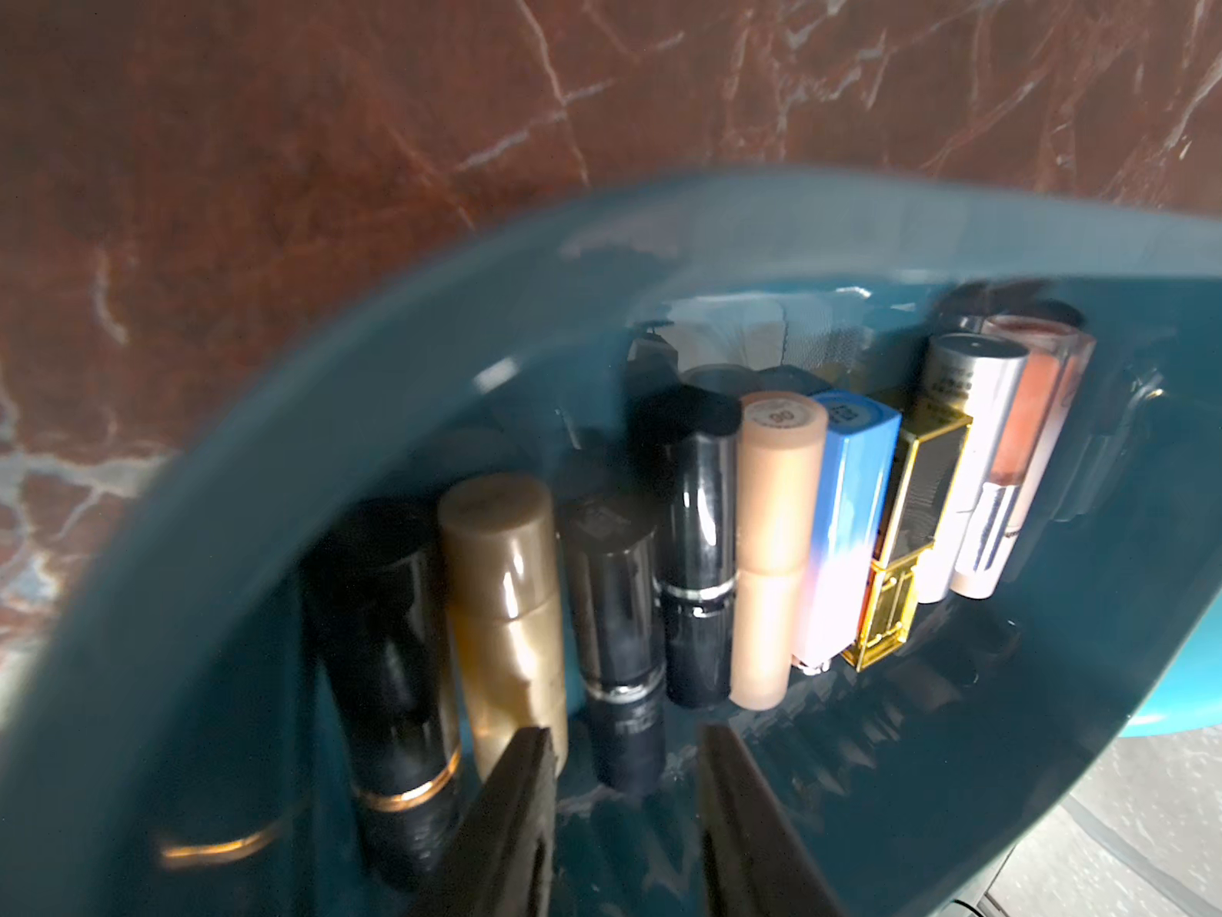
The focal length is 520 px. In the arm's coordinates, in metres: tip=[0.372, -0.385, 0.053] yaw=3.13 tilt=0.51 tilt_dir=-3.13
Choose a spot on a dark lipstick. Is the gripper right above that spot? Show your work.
Dark lipstick: pixel (620, 640)
Going straight down, the gripper lands at: (577, 668)
Offset right in the picture ≈ 0.009 m
Offset up in the picture ≈ 0.006 m
Picture right, in the arm's axes = (cos(yaw), sin(yaw)) = (cos(3.13), sin(3.13)) = (-1.000, 0.012)
Picture up, in the arm's axes = (-sin(yaw), cos(yaw)) = (-0.012, -1.000)
Move = offset right × picture right + offset up × picture up = 0.009 × (-1.000, 0.012) + 0.006 × (-0.012, -1.000) = (-0.009, -0.006) m
Target = tip + move = (0.372, -0.385) + (-0.009, -0.006) = (0.363, -0.391) m
Length of the move = √((-0.009)² + (-0.006)²) = 0.011 m
Lined up (within 0.02 m)? 0.011 < 0.02, so yes
